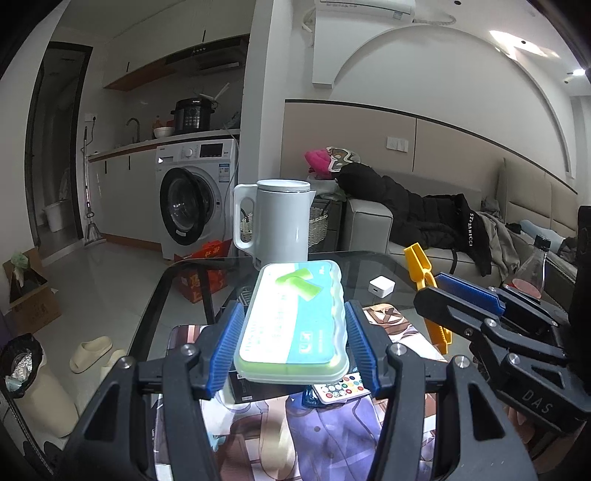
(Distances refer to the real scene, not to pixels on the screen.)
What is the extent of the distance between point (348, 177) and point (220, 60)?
1.476m

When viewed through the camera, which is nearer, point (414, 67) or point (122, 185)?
point (414, 67)

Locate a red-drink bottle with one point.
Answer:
(532,270)

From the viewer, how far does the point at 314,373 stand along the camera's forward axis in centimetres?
8.4

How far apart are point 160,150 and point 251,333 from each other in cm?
156.1

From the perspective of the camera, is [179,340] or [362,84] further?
[362,84]

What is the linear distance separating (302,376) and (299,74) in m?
1.941

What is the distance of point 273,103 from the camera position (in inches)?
49.22

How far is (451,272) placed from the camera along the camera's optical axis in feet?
3.142

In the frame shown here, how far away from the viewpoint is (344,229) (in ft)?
4.265

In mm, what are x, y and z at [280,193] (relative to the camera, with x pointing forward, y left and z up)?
(485, 31, 115)

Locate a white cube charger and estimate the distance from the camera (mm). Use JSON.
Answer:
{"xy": [382, 287], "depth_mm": 479}

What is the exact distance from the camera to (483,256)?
916mm

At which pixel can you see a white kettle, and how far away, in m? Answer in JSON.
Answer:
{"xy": [274, 221], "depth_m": 0.513}

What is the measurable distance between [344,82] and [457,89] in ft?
3.295

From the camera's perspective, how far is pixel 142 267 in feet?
4.470

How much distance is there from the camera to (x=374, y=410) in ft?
0.721

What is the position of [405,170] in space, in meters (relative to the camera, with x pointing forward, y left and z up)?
(1.514, -0.845, 0.573)

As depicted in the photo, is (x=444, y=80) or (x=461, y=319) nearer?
(x=461, y=319)

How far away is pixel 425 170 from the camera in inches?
58.04
